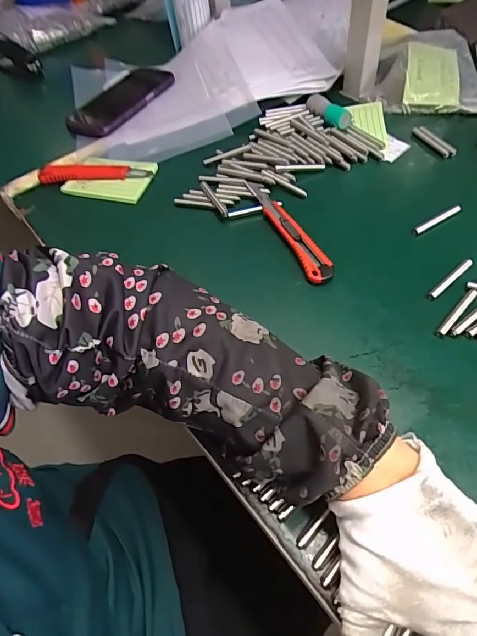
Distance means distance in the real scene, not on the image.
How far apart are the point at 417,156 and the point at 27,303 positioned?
461 mm

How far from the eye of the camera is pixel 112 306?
0.770ft

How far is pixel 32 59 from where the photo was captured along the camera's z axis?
27.62 inches

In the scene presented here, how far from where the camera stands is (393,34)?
636mm

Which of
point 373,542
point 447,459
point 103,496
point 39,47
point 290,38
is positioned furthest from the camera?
point 39,47

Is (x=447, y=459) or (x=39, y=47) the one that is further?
(x=39, y=47)

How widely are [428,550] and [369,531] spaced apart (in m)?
0.03

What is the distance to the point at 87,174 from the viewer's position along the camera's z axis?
0.51 metres

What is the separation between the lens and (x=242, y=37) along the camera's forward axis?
0.62 metres

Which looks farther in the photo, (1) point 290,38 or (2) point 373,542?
(1) point 290,38

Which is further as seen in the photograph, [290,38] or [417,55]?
[290,38]

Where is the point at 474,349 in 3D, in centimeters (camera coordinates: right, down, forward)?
(19.0, 2.5, 34.1)

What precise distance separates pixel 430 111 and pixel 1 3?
32.34 inches

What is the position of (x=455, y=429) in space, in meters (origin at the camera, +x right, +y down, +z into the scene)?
(0.156, 0.080, 0.304)

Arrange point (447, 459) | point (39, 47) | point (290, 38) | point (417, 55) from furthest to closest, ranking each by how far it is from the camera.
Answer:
point (39, 47) → point (290, 38) → point (417, 55) → point (447, 459)

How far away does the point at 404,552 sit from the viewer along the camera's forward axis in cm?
22.2

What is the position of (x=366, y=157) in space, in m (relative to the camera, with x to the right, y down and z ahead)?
(0.148, -0.187, 0.492)

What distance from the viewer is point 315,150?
0.49m

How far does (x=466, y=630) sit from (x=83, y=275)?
0.896 ft

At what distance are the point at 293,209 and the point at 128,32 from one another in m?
0.63

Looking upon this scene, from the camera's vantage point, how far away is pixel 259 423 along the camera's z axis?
24.2 cm

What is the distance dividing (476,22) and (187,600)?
2.835 ft

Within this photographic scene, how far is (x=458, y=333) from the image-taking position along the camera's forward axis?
34.6 centimetres
